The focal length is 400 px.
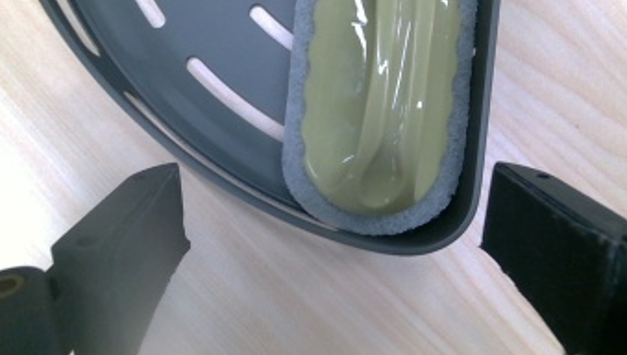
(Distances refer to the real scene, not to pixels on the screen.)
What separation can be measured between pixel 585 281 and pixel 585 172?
0.163m

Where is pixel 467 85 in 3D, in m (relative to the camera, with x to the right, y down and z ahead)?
(0.066, -0.040, 0.175)

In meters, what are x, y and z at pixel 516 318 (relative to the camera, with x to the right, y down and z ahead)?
(0.103, 0.072, 0.211)

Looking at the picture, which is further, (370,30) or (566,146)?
(566,146)

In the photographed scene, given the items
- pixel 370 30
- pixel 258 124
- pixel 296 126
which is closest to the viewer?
pixel 370 30

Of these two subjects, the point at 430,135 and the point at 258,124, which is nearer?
the point at 430,135

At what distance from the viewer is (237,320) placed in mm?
206

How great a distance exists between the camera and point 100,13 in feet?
0.619

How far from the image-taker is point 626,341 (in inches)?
2.79

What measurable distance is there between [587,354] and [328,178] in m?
0.104

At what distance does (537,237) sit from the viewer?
3.28 inches

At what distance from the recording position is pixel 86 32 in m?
0.182

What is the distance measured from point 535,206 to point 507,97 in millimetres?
137

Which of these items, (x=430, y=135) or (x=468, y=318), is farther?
(x=468, y=318)

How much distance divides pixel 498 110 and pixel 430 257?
0.267ft

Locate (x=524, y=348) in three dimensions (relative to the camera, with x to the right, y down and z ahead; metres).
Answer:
(0.108, 0.087, 0.212)

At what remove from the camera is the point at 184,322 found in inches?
8.06

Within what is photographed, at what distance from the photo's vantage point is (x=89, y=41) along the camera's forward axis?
183 mm

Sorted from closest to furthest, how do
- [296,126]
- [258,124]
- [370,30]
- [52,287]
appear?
[52,287]
[370,30]
[296,126]
[258,124]

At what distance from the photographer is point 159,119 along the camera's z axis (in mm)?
194

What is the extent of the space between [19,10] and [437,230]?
0.225 meters

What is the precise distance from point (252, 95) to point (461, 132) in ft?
0.322

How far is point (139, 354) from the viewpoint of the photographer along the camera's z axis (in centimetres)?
20.5
